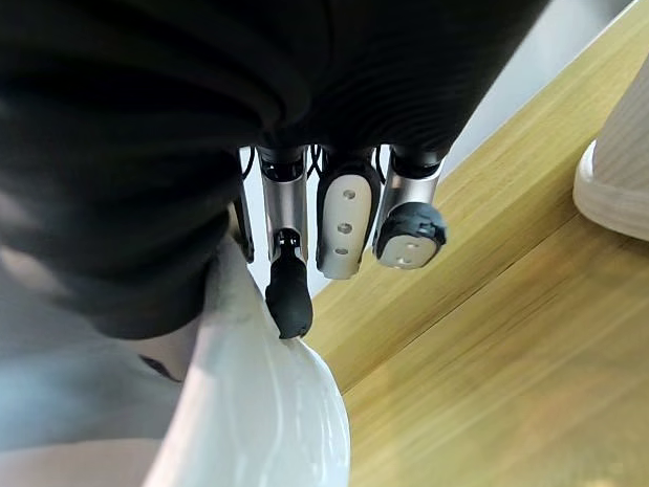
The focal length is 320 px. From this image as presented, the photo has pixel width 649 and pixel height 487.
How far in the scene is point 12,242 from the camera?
0.144ft

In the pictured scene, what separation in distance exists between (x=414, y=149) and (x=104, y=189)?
71 mm

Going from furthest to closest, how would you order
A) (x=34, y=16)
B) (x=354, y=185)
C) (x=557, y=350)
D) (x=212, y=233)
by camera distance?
(x=557, y=350), (x=354, y=185), (x=212, y=233), (x=34, y=16)

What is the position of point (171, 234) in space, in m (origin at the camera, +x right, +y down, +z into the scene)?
(-0.026, -0.002, 0.053)

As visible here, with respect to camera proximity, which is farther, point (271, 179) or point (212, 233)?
point (271, 179)

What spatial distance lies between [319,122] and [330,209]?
0.03 m

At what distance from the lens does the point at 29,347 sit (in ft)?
0.18

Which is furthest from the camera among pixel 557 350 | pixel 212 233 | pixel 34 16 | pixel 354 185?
pixel 557 350

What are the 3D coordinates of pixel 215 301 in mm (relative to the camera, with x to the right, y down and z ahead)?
(-24, 12, 67)

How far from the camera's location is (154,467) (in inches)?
1.98

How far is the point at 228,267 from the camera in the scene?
0.237ft

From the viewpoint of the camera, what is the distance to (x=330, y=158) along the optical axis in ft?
0.29

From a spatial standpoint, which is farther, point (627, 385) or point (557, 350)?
point (557, 350)

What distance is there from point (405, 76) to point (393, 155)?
43 mm

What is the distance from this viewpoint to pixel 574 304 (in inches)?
5.60

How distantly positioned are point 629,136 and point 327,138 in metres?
0.15

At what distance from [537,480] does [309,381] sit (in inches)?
3.10

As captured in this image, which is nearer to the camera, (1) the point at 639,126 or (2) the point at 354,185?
(2) the point at 354,185

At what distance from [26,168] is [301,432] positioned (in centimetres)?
8.2

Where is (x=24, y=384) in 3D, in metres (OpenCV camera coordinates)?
(-0.060, 0.028, 0.059)

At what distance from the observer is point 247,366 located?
67 millimetres

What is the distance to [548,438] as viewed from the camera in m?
0.11

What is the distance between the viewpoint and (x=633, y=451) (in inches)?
3.33
